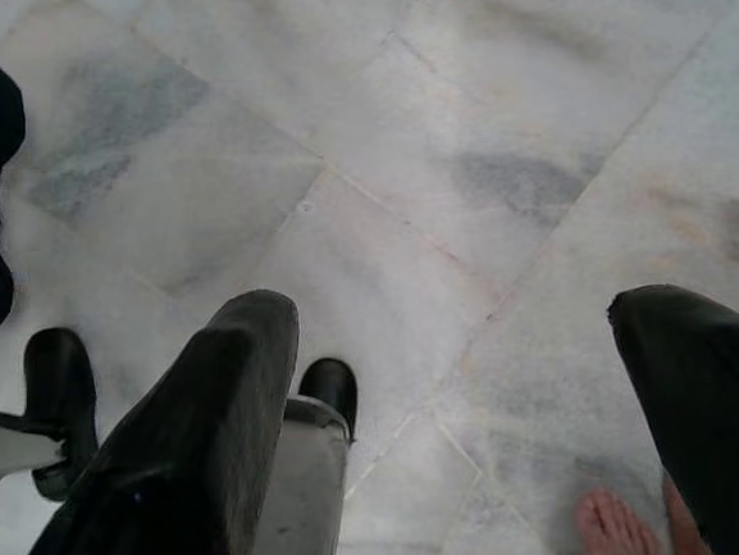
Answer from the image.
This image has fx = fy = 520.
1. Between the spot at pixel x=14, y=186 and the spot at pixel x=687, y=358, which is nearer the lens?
the spot at pixel x=687, y=358
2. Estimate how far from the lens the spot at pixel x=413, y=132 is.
25.7 inches
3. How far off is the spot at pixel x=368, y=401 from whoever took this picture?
24.8 inches
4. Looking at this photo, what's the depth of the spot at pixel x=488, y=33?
26.2 inches
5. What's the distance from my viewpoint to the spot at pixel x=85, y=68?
25.6 inches
